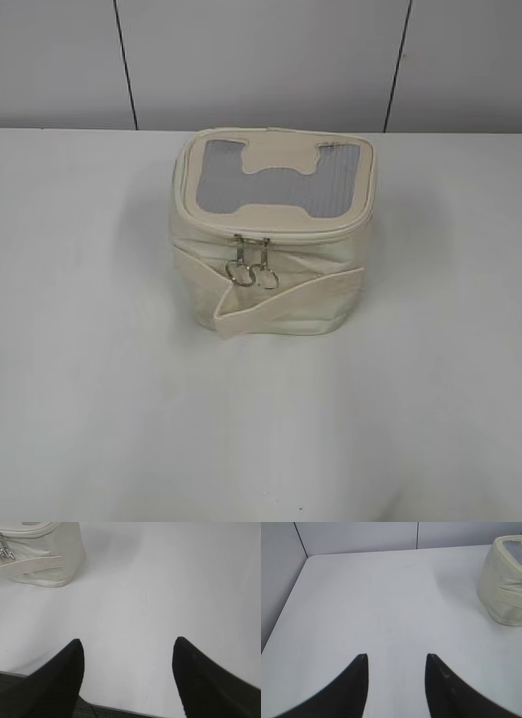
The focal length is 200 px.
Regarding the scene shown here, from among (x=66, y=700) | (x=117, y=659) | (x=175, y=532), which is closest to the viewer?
(x=66, y=700)

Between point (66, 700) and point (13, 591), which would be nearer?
point (66, 700)

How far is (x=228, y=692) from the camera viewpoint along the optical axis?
2.64 inches

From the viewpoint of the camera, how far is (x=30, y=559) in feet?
1.223

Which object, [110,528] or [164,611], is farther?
[110,528]

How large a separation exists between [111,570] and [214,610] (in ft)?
0.798

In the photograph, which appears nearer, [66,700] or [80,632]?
[66,700]

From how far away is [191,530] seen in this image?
55.8 centimetres

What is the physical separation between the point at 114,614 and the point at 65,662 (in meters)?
0.297

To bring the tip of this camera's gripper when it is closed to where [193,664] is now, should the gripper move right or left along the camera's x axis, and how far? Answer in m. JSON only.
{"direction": "right", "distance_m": 0.029}

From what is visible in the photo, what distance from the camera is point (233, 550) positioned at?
493mm

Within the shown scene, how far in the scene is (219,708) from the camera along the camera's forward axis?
6.5cm

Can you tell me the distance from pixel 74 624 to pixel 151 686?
0.587 feet

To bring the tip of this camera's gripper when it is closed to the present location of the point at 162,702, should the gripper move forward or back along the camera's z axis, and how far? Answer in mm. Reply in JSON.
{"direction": "forward", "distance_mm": 164}

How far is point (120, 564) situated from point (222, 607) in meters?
0.244

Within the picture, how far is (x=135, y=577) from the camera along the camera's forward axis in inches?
17.69

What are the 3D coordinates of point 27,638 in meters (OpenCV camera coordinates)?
(-0.186, 0.046, 0.361)

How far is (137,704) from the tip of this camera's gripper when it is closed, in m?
0.194

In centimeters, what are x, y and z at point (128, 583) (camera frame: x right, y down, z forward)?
(-0.6, -6.5, 43.9)

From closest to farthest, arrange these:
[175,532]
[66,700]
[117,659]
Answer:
[66,700]
[117,659]
[175,532]

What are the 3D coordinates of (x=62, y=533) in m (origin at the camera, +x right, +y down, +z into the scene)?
(-0.125, -0.142, 0.363)

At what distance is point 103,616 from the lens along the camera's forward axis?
385mm

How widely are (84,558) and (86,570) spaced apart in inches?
1.32

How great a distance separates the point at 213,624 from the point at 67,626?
10.52 inches

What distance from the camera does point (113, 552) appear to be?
511 mm

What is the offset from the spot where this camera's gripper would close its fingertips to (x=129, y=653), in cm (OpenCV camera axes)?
(-0.3, 4.3, 21.3)

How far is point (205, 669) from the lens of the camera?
0.274 feet
